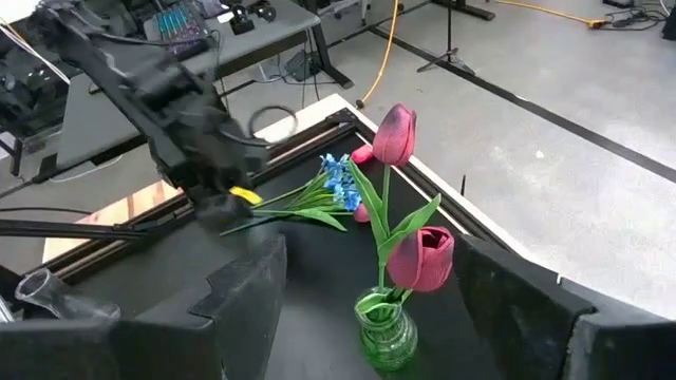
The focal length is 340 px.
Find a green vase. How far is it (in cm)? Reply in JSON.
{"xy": [388, 330], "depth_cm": 36.7}
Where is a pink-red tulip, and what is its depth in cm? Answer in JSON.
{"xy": [420, 258], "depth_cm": 17.7}
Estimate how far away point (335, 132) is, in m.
0.794
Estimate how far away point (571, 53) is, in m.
2.315
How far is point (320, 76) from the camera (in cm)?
278.7
